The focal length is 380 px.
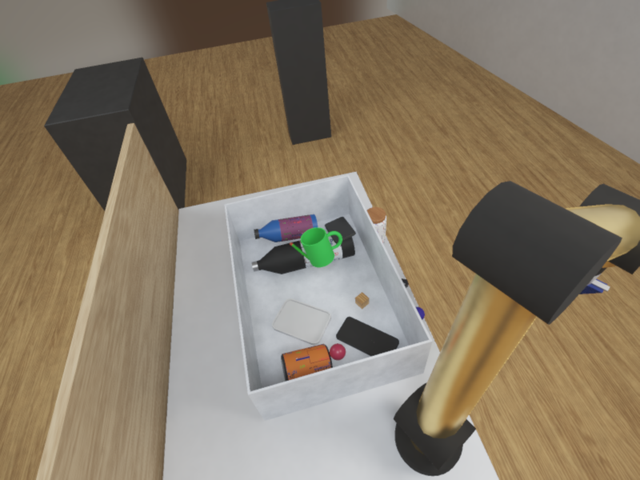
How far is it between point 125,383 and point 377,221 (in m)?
0.75

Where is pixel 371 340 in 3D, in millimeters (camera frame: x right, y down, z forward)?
(135, 263, 987)

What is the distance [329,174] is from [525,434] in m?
1.94

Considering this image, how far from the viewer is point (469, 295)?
46.6cm

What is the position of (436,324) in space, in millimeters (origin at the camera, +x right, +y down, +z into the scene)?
(586, 425, 1894)

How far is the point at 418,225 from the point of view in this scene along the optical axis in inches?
92.76

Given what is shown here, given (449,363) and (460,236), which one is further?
(449,363)

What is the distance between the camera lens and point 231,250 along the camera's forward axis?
1.03 m

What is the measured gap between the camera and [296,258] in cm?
111.3

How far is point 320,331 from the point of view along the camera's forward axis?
1023 millimetres

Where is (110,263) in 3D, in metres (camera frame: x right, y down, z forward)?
(-0.458, 0.052, 0.821)

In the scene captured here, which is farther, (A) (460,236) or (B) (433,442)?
(B) (433,442)

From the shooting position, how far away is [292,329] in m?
1.04

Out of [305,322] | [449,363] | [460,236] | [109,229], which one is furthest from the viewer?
[305,322]

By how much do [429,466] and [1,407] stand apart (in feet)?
6.80

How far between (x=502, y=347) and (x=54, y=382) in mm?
2167

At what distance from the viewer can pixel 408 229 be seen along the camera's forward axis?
7.682ft

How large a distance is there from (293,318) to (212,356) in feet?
0.78

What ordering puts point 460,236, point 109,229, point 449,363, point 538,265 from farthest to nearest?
point 109,229
point 449,363
point 460,236
point 538,265

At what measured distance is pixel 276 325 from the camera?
1048 mm

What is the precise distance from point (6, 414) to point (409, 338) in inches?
78.28

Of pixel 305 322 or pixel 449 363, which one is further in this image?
pixel 305 322

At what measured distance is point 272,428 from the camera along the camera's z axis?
875 mm
